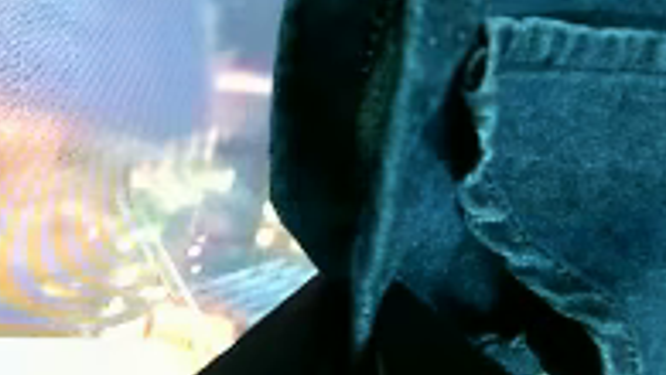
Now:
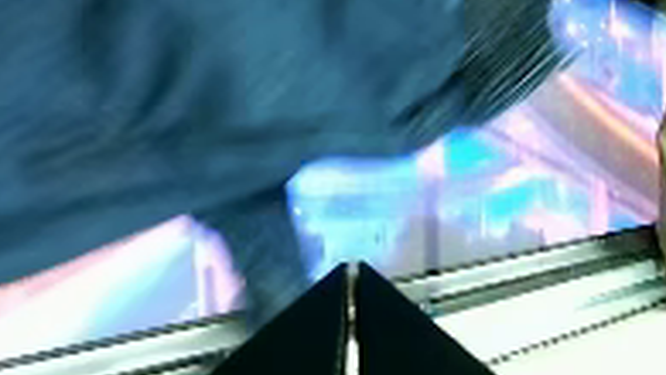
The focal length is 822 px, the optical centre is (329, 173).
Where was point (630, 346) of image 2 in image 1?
out of view
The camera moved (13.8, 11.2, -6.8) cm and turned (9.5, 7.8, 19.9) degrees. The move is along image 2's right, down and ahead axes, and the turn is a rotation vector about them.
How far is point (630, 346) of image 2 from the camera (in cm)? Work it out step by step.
Same point in image 1: out of view, so can't triangulate
Depth ≈ 58.8 cm
